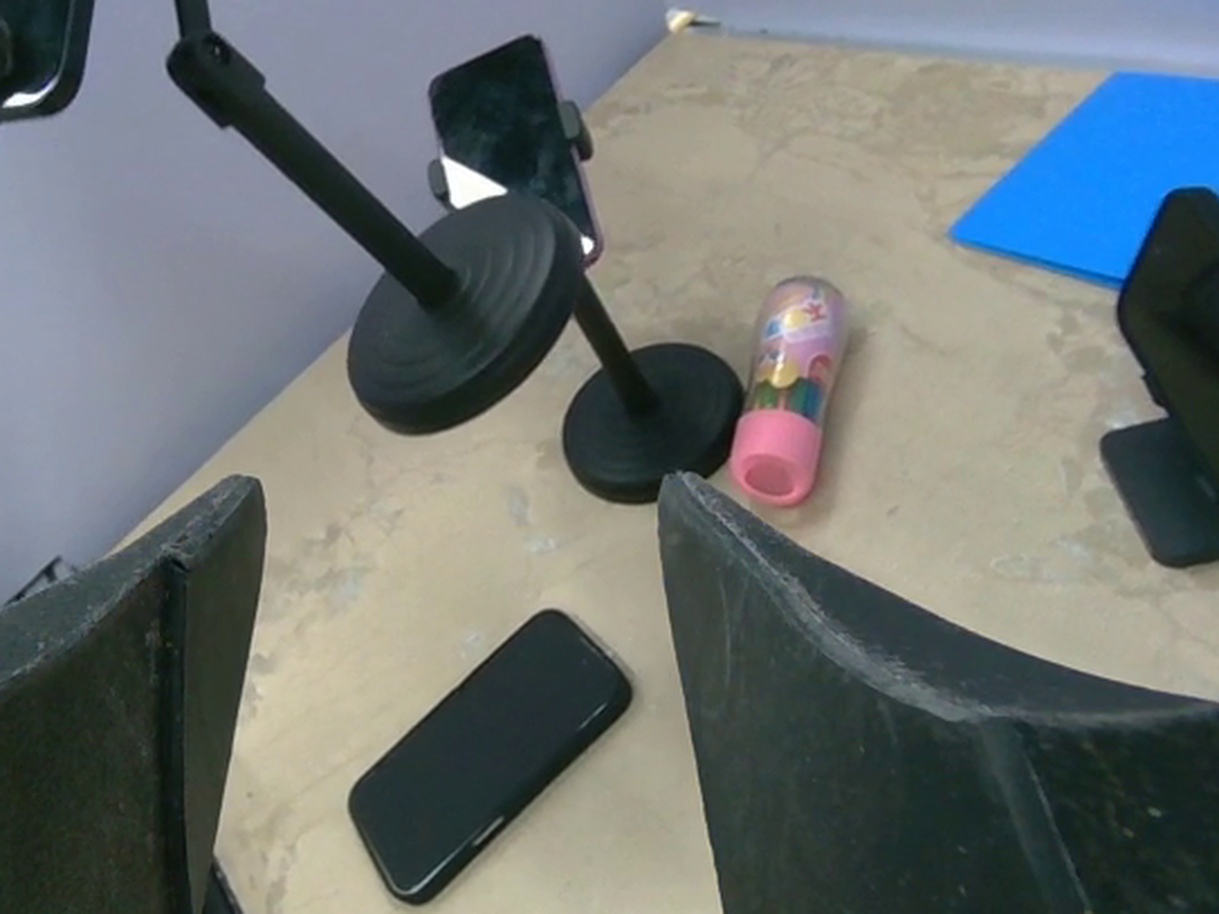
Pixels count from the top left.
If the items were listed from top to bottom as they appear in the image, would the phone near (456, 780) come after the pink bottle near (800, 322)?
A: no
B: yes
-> B
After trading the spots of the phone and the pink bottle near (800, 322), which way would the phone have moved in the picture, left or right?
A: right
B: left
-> A
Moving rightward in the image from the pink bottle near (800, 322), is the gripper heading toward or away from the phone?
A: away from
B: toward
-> A
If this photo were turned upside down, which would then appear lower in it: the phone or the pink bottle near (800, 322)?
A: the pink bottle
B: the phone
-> A
